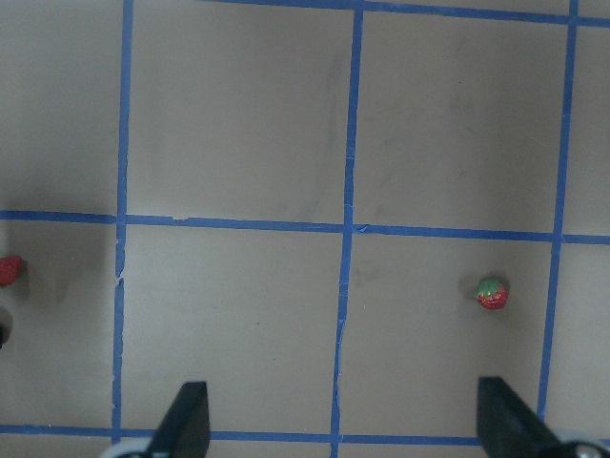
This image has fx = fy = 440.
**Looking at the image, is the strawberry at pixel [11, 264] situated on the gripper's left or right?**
Left for the strawberry at pixel [11, 264].

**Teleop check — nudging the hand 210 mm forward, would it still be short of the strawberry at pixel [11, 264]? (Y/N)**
Y

